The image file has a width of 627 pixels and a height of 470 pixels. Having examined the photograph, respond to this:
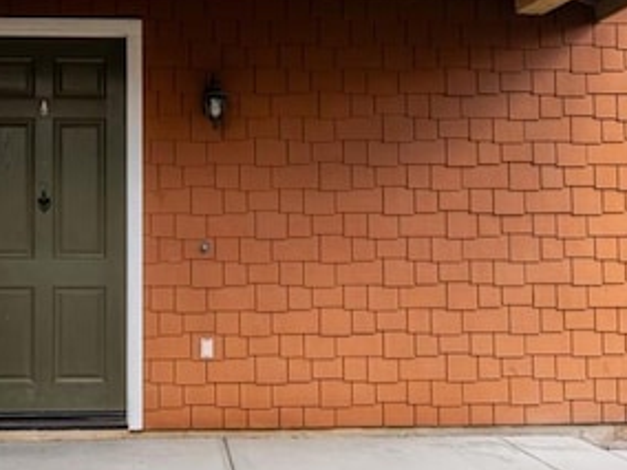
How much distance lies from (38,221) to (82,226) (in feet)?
0.84

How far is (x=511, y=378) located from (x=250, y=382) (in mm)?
1534

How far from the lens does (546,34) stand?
5.35 m

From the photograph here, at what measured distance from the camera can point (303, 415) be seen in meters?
5.01

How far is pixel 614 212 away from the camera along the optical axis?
5.43 m

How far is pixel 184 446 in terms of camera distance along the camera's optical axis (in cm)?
467

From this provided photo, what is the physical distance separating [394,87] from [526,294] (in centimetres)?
145

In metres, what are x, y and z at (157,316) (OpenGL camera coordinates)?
(-0.90, -0.47, -4.87)

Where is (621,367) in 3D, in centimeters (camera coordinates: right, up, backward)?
(178, -78, -542)

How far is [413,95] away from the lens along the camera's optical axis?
518 centimetres

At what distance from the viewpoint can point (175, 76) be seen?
4.91 m

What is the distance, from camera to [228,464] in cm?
435

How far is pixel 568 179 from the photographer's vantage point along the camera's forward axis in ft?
17.6

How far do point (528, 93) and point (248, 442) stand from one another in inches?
103

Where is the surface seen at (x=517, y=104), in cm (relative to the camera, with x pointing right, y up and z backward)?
(117, 76, -531)

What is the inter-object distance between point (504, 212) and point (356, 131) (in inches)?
39.4

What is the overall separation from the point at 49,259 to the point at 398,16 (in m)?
2.48

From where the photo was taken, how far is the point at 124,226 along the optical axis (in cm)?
485
